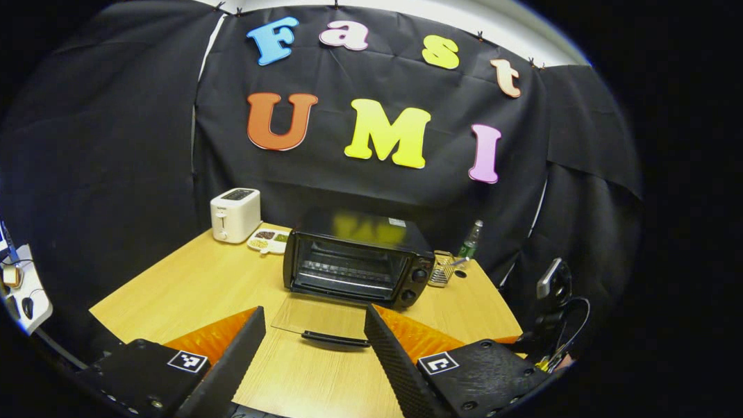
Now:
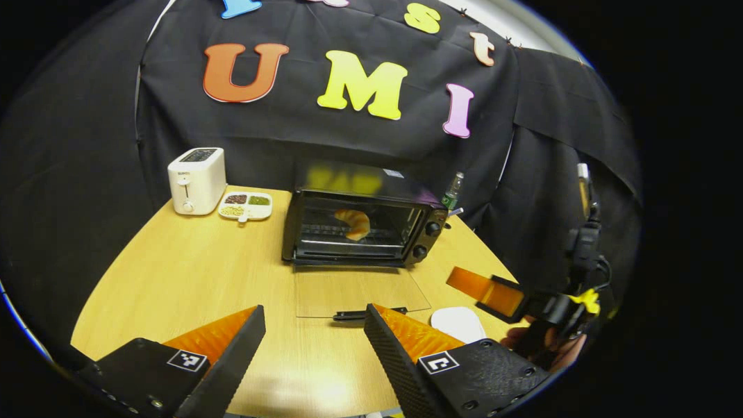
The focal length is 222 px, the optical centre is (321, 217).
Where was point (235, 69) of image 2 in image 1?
[273, 118]
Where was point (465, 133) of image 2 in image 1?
[493, 178]
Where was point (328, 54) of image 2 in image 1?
[353, 103]
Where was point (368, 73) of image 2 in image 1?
[391, 121]
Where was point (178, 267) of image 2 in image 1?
[202, 279]
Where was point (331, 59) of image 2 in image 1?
[356, 108]
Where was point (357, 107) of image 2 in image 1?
[381, 156]
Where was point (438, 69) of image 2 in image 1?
[463, 107]
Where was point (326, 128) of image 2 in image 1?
[353, 177]
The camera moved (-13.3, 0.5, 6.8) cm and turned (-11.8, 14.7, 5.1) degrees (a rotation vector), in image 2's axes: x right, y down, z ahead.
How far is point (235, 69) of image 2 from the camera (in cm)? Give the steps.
In image 1: (273, 118)
Lens distortion: too large to triangulate
Depth by eye ≈ 57.3 cm
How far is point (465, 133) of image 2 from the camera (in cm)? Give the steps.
In image 1: (493, 178)
Lens distortion: too large to triangulate
Depth by eye ≈ 78.7 cm
